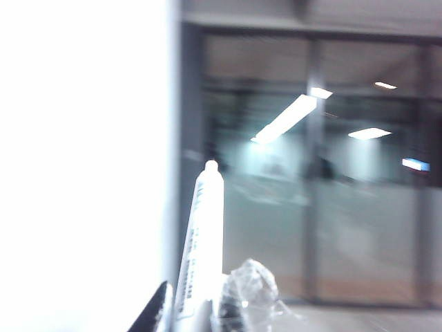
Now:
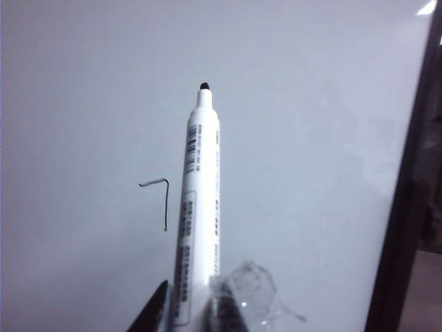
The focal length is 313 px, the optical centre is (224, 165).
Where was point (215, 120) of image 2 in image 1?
moved
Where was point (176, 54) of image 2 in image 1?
out of view
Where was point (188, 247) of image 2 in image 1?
moved
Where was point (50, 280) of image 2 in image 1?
out of view
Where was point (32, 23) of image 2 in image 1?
out of view
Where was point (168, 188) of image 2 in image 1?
out of view
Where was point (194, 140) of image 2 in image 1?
moved
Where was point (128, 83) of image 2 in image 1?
out of view
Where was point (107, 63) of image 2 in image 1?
out of view
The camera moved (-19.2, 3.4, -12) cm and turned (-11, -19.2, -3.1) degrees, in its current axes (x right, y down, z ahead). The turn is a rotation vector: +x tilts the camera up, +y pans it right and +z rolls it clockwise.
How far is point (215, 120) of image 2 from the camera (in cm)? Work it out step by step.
Same point in image 1: it moved, so can't triangulate
Estimated depth ~ 13.3 cm
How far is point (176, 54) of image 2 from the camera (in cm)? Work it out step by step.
Same point in image 1: out of view, so can't triangulate
Estimated depth ~ 45.3 cm
